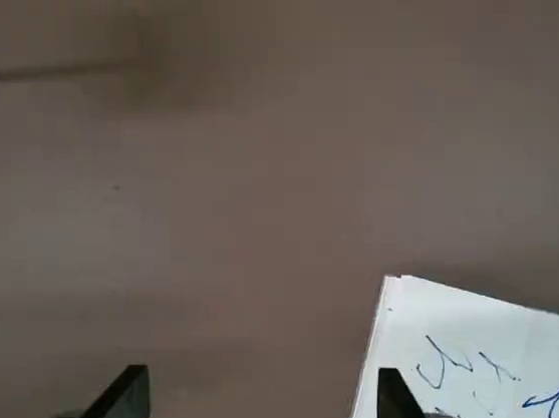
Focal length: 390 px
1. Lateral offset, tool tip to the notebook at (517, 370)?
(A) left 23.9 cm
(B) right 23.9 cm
(B)
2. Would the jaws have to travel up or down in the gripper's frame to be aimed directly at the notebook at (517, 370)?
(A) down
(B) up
(A)
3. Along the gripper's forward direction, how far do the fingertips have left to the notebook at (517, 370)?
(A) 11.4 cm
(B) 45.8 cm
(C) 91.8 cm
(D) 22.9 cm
(D)
